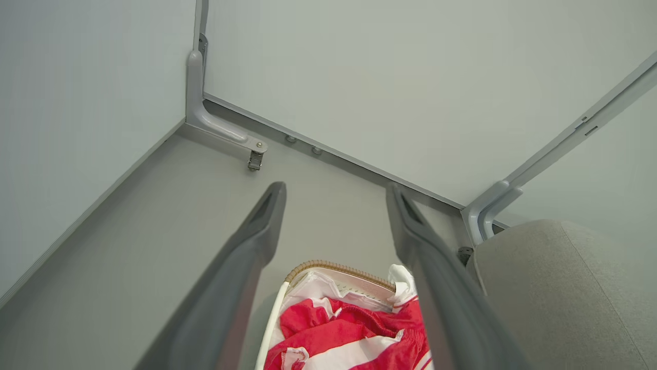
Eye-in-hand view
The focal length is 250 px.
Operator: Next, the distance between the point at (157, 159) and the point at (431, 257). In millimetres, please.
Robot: Looks like 691 millimetres.
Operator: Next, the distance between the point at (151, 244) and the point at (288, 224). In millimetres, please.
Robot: Looks like 286 millimetres.
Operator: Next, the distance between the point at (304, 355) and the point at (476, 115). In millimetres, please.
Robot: Looks like 666 millimetres.
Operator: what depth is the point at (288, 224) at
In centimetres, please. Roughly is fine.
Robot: About 62 centimetres from the camera.
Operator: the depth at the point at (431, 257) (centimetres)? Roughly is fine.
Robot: Estimated at 7 centimetres.
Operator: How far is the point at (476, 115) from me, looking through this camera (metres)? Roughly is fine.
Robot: It's roughly 0.65 metres from the lens.
